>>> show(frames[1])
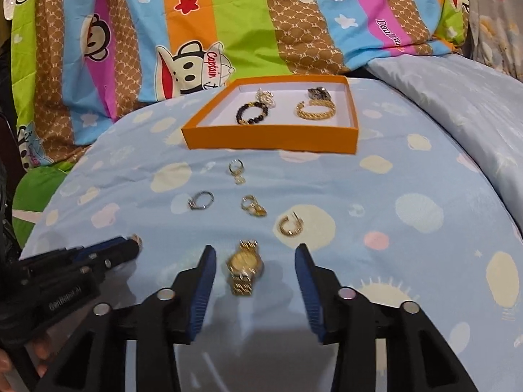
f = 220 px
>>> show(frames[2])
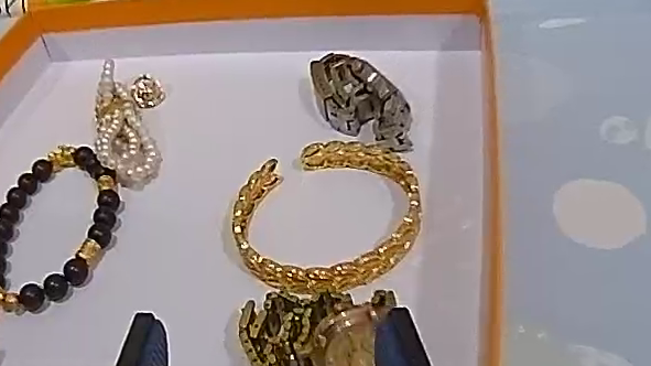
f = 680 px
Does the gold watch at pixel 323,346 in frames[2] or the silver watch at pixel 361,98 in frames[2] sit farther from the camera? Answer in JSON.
{"value": "silver watch"}
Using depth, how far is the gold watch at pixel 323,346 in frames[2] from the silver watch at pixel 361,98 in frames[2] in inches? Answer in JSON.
{"value_in": 4}
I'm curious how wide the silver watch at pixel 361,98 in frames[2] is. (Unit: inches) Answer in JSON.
{"value_in": 1}
